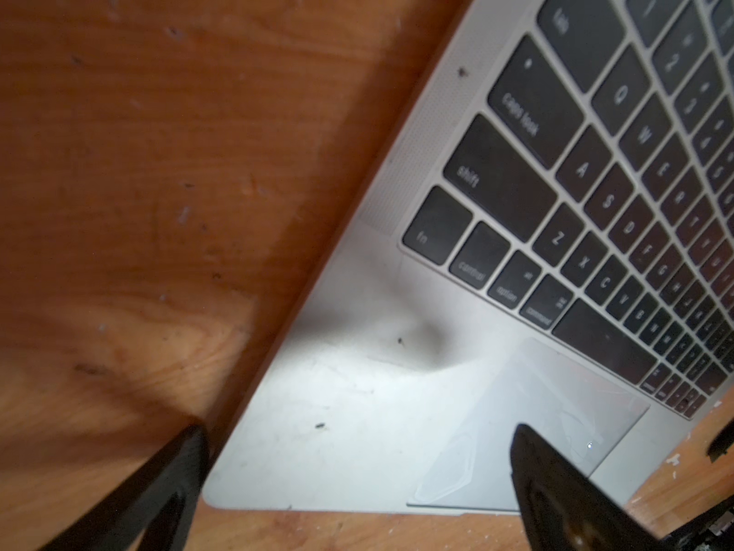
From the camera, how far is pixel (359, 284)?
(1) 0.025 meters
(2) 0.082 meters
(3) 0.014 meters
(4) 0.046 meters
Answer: 2
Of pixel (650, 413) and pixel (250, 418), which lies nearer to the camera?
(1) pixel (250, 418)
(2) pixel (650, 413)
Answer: 1
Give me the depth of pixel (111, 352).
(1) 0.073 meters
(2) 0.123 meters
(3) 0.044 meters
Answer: 1
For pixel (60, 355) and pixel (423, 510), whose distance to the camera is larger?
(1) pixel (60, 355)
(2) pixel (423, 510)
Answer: 2
